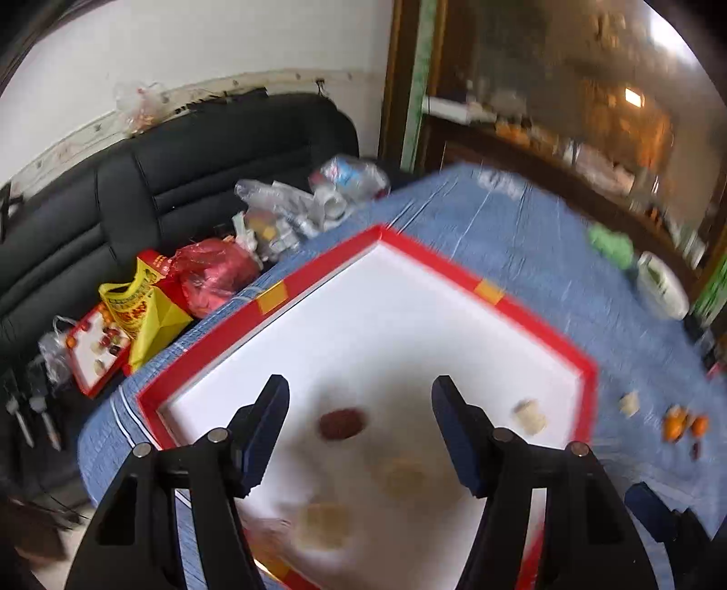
Which is at less depth: the point at (454, 410) or the point at (243, 228)?

the point at (454, 410)

Report the point-to-point distance between the point at (438, 91) and the point at (283, 494).

122.6 cm

Need depth of the point at (283, 494) from the camera.

12.8 cm

40 cm: is the point at (438, 91) farther than that from the camera?

yes

Range to the point at (231, 255)?

60.4 cm

Of the point at (557, 229) and the point at (214, 402), which one is farther from the camera?

the point at (557, 229)

What is the distance between the point at (557, 229) and the point at (231, 255), measured point to point?

69.6 cm

